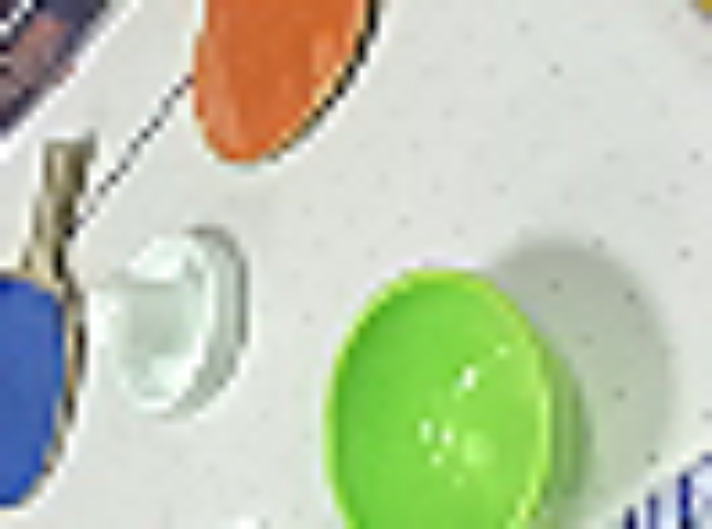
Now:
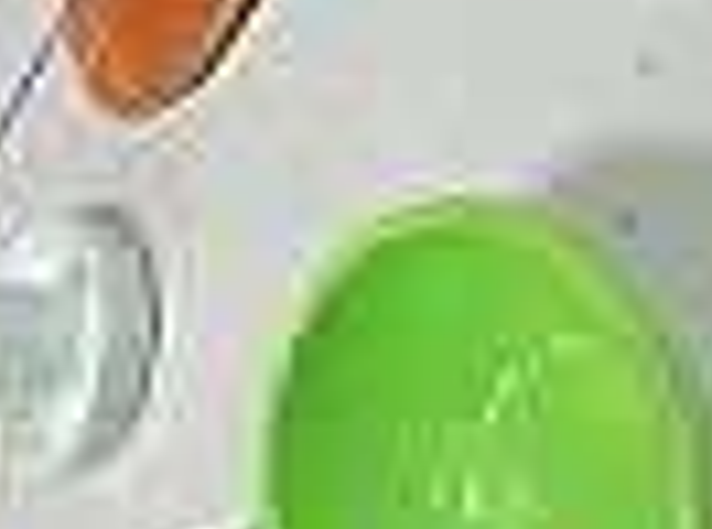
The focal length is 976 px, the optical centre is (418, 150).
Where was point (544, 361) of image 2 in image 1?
[493, 362]
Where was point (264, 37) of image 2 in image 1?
[335, 128]
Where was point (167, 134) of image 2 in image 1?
[262, 182]
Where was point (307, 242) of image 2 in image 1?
[357, 270]
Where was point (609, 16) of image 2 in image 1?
[554, 157]
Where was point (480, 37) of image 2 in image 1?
[478, 155]
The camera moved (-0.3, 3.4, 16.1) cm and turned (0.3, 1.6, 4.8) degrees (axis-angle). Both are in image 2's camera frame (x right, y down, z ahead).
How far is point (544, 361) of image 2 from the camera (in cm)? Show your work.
In image 1: (493, 362)
Lens distortion: small
Corrected for the turn = (493, 362) rotated by (-0.3, -1.6, -4.8) degrees = (483, 361)
Parallax in x = 483 - 544 = -61 px
Pixels from centre = 483 - 418 = 65 px
Depth = (focal length × move right - pixels from centre × move ahead) / parallax = (976 × (-0.3) - 65 × 16.1) / (-61) = (-292.8 - 1046.5) / (-61) = -1339.3 / (-61) = 22.0 cm
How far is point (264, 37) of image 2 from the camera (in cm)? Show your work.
In image 1: (335, 128)
Lens distortion: small
Corrected for the turn = (335, 128) rotated by (-0.3, -1.6, -4.8) degrees = (306, 141)
Parallax in y = 141 - 37 = 104 px
Pixels from centre = 141 - 150 = -9 px
Depth = (focal length × move down - pixels from centre × move ahead) / parallax = (976 × 3.4 - (-9) × 16.1) / 104 = (3318.4 - (-144.9)) / 104 = 3463.3 / 104 = 33.3 cm
